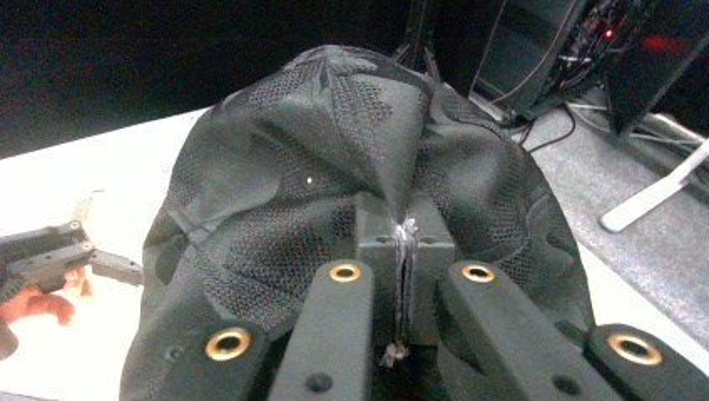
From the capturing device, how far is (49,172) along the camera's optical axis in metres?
0.516

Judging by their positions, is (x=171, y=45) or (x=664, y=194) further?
(x=664, y=194)

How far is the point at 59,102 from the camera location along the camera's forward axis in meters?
1.024

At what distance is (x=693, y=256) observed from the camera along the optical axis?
4.114 feet

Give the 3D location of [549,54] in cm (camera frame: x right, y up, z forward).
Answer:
(73.3, 55.0, 134.5)

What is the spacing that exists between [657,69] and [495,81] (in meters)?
0.557

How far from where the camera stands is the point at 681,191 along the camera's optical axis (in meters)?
1.456

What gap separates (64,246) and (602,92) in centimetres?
225.4

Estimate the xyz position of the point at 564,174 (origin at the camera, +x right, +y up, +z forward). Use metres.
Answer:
(0.865, 0.110, 1.477)

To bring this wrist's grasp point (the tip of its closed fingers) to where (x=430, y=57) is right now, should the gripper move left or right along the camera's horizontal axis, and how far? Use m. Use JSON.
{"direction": "right", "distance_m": 0.311}

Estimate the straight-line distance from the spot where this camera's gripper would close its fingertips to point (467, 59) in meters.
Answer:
1.469

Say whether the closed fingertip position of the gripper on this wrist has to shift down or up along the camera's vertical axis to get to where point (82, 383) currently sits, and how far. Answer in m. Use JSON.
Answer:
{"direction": "down", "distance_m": 0.172}

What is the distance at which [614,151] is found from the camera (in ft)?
5.213

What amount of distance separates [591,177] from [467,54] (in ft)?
2.349

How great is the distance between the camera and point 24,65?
0.923 meters

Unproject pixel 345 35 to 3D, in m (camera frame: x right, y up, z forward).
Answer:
(-0.029, 0.617, 1.347)

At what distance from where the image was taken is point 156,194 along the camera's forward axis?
509mm

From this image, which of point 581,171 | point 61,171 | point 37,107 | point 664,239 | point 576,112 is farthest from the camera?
point 576,112

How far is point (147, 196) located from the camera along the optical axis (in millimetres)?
507

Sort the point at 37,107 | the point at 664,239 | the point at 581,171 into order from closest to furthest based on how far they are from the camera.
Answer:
the point at 37,107 → the point at 664,239 → the point at 581,171

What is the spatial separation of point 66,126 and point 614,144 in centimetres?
211.2

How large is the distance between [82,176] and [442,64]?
135.9 centimetres

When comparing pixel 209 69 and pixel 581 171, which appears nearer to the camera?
pixel 209 69

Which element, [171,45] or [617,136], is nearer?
[171,45]

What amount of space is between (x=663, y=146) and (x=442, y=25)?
3.807 feet

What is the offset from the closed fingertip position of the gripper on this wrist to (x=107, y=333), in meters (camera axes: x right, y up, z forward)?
(-0.272, -0.134, 0.274)

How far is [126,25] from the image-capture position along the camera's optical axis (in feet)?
3.178
